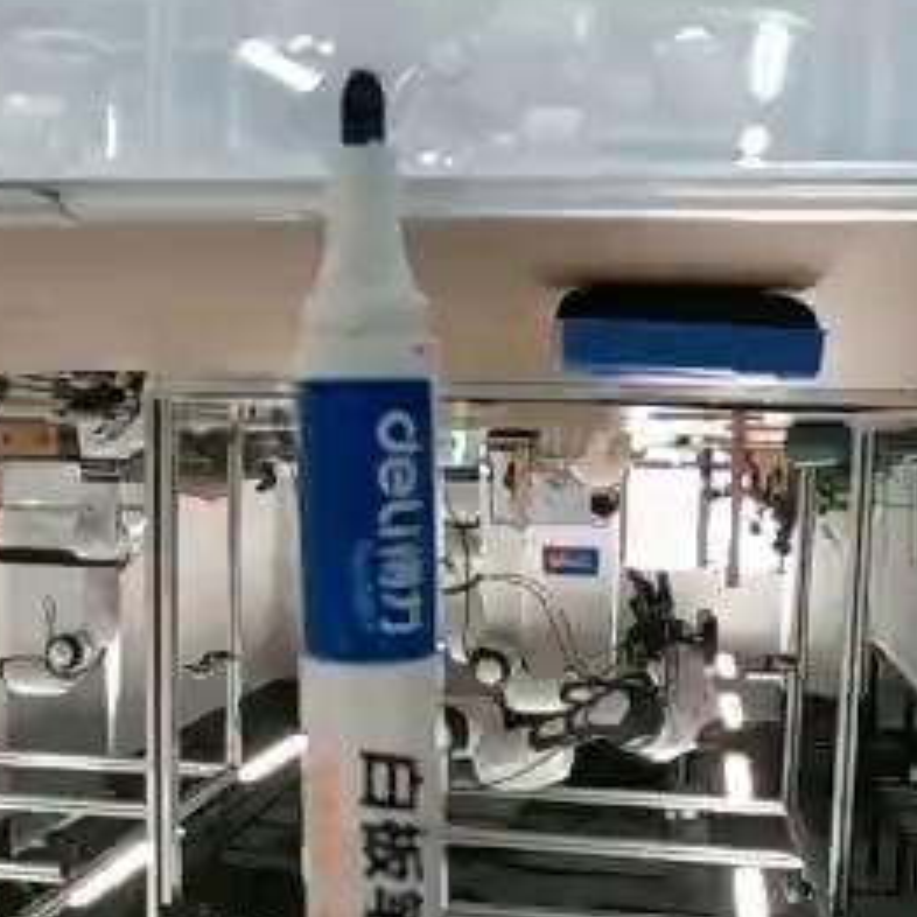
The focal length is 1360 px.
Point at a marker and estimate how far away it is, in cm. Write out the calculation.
Pixel: (369, 355)
Endpoints: (302, 720), (435, 718)
Apparent span = √((435 - 302)² + (720 - 718)²) = 133 px
True span ≈ 1.3 cm
Depth = focal length × true span / apparent span = 1360 × 1.3 / 133 = 13.3 cm
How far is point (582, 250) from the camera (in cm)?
46.3
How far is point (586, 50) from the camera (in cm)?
18.8
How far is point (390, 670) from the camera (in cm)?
13.1
